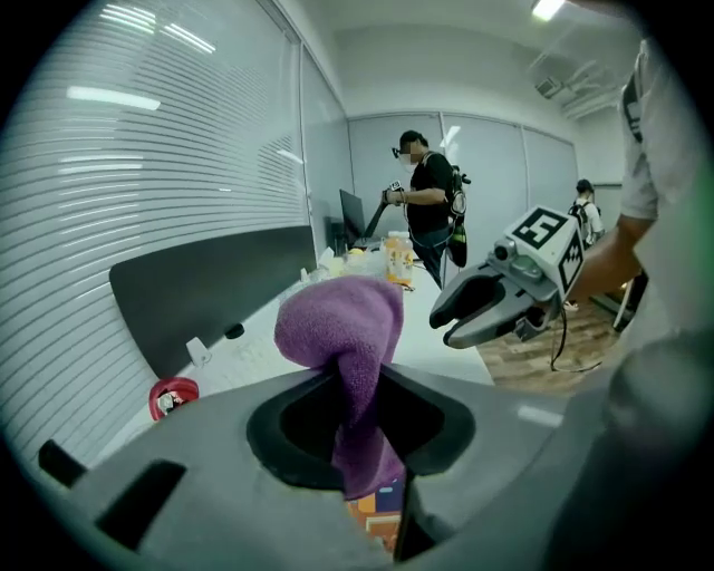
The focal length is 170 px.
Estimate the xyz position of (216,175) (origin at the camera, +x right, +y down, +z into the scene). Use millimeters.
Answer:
(-391, -302, 340)

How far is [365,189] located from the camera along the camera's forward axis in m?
1.992

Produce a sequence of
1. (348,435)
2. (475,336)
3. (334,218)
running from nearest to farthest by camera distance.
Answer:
(348,435), (475,336), (334,218)

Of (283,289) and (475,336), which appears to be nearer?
(475,336)

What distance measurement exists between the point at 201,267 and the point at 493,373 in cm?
163.4

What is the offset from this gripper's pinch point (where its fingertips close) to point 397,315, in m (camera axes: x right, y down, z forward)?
(0.021, -0.030, 0.008)

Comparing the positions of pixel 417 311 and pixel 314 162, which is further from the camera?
pixel 314 162

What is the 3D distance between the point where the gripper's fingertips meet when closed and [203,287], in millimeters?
408

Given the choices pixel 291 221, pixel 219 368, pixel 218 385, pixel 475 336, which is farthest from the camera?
pixel 291 221

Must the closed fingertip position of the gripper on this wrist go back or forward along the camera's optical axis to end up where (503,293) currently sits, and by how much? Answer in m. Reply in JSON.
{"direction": "forward", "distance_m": 0.040}

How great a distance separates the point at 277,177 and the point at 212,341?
657 millimetres

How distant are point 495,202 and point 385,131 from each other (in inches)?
68.20

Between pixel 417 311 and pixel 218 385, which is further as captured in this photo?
pixel 417 311

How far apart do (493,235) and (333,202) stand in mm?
2211

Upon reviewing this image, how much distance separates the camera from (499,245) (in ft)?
0.531

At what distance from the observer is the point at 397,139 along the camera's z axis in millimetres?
1700

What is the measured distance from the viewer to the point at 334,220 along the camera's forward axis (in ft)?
4.392

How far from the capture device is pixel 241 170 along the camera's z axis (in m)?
0.423

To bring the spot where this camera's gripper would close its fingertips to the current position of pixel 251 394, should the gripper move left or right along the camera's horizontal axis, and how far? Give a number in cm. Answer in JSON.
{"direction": "left", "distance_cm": 4.8}

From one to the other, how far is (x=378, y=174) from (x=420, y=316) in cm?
208.5

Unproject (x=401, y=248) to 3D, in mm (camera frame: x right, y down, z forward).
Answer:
(159, -128, 593)

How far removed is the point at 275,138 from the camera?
55.2 cm

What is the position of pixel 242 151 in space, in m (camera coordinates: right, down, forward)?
(-0.383, -0.444, 0.411)

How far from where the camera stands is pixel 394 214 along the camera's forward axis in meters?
1.960

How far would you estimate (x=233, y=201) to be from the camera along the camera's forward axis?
0.414 meters

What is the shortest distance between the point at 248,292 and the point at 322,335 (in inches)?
18.31

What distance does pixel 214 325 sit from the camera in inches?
13.01
